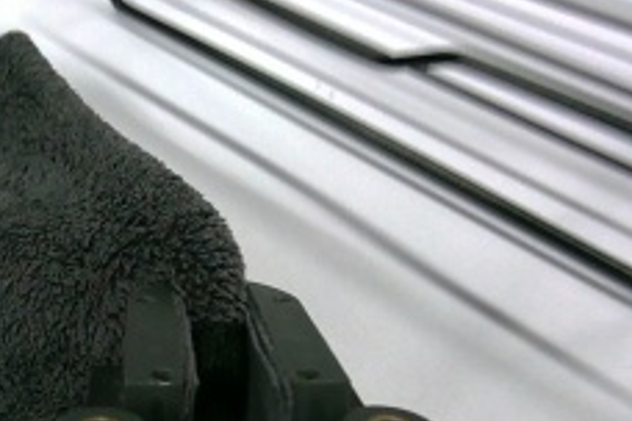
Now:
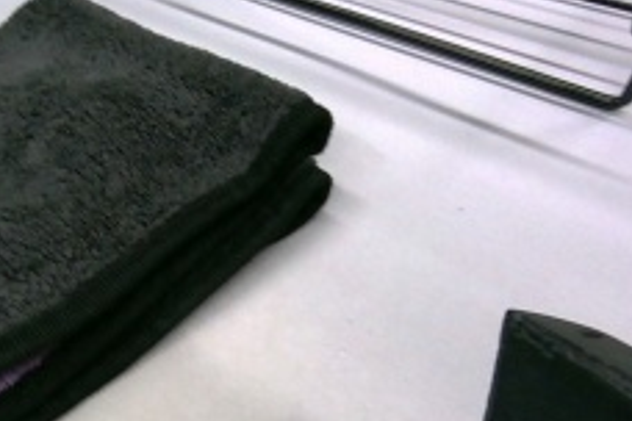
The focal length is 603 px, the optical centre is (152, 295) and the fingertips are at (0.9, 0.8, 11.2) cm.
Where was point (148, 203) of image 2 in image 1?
out of view
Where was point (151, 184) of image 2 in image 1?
[31, 409]
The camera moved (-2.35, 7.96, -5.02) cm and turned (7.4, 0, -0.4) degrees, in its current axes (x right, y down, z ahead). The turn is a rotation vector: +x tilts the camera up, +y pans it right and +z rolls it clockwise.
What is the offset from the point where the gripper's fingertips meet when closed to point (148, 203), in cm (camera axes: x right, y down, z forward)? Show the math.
Match in image 1: out of view, so can't triangulate
Depth by eye ≈ 16.9 cm
Right of the camera = (x − centre x) × depth / focal length = (148 − 152) × 16.9 / 603 = -0.1 cm
Down from the camera = (y − centre y) × depth / focal length = (203 − 295) × 16.9 / 603 = -2.6 cm
From the fingertips = (right, down, depth) − fingertips = (-0.1, -2.6, 16.9) − (0.9, 0.8, 11.2) = (-1.0, -3.4, 5.7) cm
Between the fingers? no
